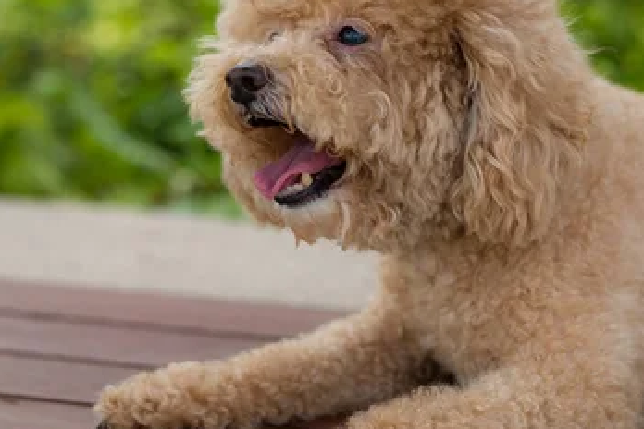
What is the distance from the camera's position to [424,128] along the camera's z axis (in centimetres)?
238

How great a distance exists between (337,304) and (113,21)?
2.38 metres

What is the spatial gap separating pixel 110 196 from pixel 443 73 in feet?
9.93

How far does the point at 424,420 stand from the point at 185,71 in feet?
10.7

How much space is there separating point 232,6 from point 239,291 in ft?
4.01

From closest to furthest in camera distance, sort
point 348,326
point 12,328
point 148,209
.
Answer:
point 348,326 → point 12,328 → point 148,209

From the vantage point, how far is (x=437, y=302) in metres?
2.59

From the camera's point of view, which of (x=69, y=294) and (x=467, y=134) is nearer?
(x=467, y=134)

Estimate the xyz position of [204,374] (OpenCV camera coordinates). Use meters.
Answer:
(-0.19, 0.26, 2.60)

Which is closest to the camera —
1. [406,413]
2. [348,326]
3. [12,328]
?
[406,413]

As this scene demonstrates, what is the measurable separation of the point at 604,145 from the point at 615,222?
0.13 meters

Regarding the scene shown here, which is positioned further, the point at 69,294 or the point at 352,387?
the point at 69,294

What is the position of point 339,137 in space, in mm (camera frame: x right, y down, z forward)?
(25, -110, 2312)

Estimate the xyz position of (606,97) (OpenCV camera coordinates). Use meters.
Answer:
(0.46, -0.19, 2.63)

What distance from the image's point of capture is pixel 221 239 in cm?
417

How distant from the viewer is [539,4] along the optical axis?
242cm

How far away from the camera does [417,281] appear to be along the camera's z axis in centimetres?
263

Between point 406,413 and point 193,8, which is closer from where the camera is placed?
point 406,413

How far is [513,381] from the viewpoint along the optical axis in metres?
2.40

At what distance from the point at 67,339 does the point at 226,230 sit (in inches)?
45.5

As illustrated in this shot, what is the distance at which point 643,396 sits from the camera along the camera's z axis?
2.58m

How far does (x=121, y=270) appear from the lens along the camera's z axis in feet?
12.6

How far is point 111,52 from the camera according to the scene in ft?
18.1
